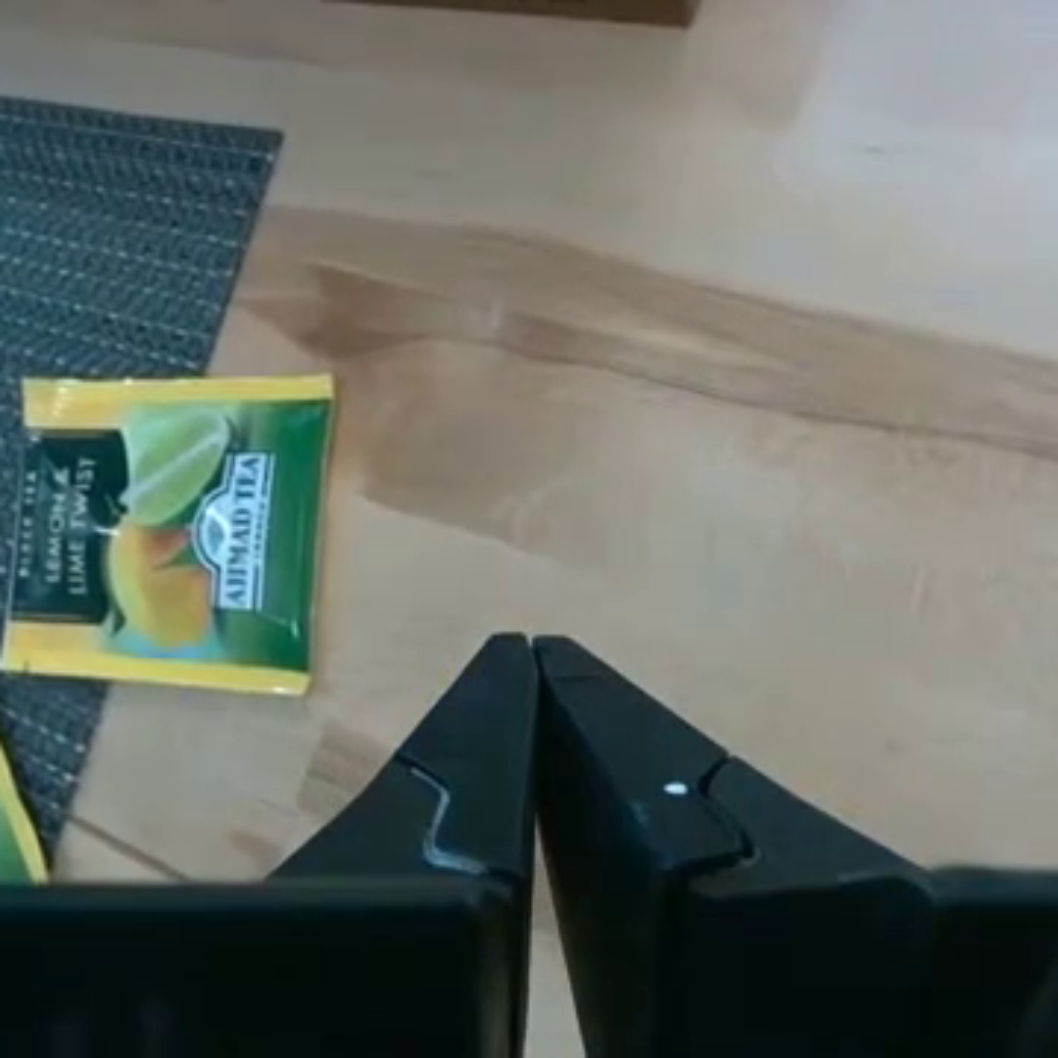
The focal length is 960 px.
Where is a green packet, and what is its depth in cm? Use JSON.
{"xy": [163, 556], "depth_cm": 20.7}
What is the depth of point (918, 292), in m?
0.162
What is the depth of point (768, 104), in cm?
17.5
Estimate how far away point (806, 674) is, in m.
0.159
